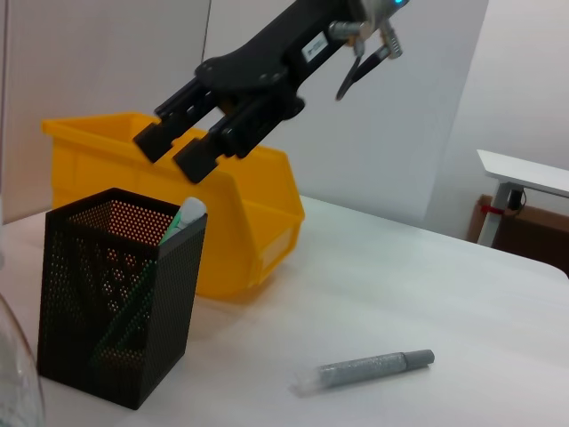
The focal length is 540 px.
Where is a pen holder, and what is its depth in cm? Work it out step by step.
Pixel: (116, 348)
Edge pixels: (97, 396), (130, 193)
Apparent span = sqrt((130 - 97)^2 + (396 - 193)^2) = 206 px
True span ≈ 13.1 cm
Distance = focal length * true span / apparent span = 540 * 13.1 / 206 = 34.3 cm
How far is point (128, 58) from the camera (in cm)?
67.6
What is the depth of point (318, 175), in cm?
86.9
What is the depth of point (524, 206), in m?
2.471
